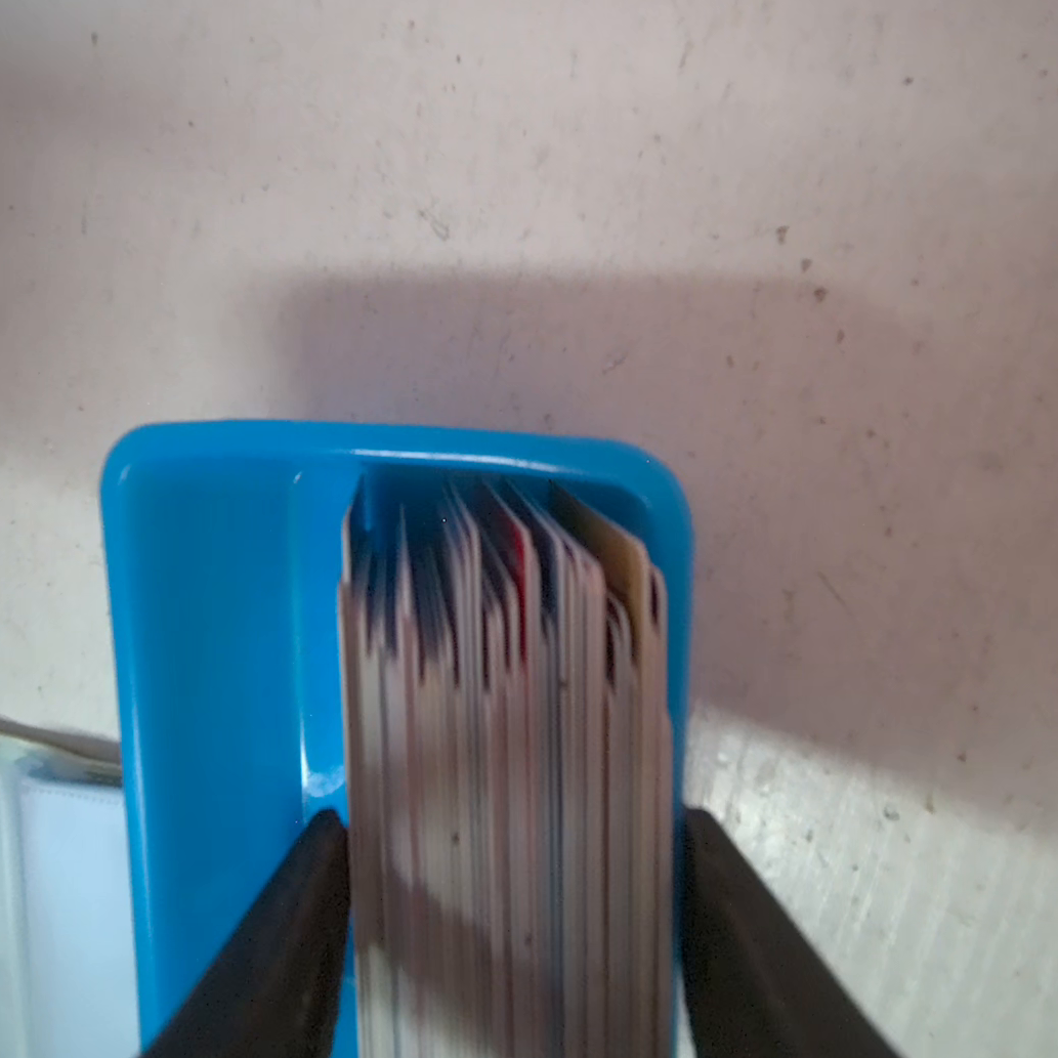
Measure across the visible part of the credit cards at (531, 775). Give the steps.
Real size ≈ 3.9 cm
Opposite edges: (349, 782), (672, 770)
Size in the image = √((672 − 349)² + (782 − 770)²) = 323 px
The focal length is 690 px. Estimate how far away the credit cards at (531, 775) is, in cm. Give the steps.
Depth = focal length × real size / size in the image = 690 × 3.9 / 323 = 8.3 cm
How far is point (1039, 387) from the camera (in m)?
0.106
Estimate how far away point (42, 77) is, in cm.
15.8
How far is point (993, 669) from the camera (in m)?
0.112
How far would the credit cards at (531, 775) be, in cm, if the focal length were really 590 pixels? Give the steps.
Depth = focal length × real size / size in the image = 590 × 3.9 / 323 = 7.1 cm
